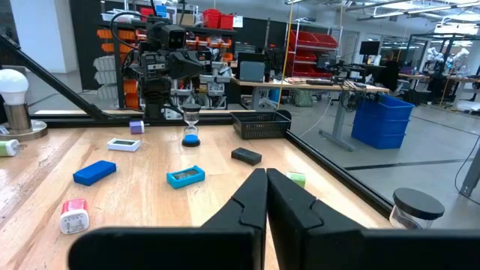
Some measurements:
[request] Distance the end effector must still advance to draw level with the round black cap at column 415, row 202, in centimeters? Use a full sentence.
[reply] In the pointing direction, the distance still to close between the jaws and the round black cap at column 415, row 202 is 12.0 cm.
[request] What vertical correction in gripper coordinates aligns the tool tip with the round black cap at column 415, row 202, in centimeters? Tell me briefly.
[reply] You'd move 10.1 cm down.
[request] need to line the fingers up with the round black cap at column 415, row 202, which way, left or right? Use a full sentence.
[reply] Measured against the claw, the round black cap at column 415, row 202 lies right.
